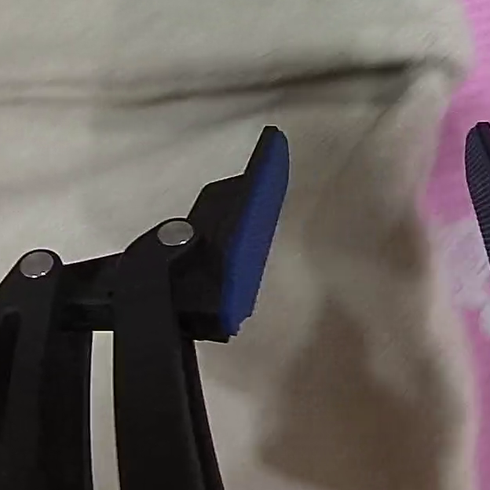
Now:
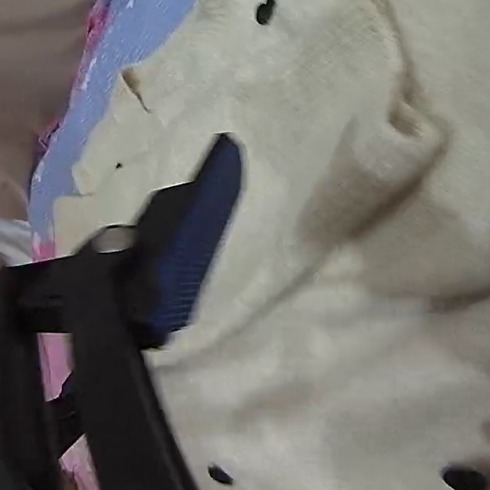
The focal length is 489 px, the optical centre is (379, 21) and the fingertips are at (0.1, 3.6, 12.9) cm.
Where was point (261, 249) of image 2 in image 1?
[55, 49]
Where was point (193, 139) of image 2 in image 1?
out of view
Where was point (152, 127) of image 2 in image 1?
out of view
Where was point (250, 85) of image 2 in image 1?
out of view
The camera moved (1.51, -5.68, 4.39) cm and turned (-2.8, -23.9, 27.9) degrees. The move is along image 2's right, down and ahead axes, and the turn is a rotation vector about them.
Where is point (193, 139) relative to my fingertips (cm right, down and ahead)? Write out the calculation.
Same point in image 1: out of view, so can't triangulate
Estimated depth ≈ 25.6 cm
Right of the camera ≈ -10.5 cm
Down from the camera ≈ 6.6 cm
Offset = (right, down, depth) − fingertips = (-10.5, 6.6, 25.6) − (0.1, 3.6, 12.9) = (-10.6, 3.0, 12.7) cm
Would closing now pinch that exact spot? no
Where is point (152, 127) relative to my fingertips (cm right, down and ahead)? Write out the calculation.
Same point in image 1: out of view, so can't triangulate
Estimated depth ≈ 30.5 cm
Right of the camera ≈ -15.6 cm
Down from the camera ≈ 7.3 cm
Offset = (right, down, depth) − fingertips = (-15.6, 7.3, 30.5) − (0.1, 3.6, 12.9) = (-15.7, 3.7, 17.6) cm
Would closing now pinch that exact spot? no
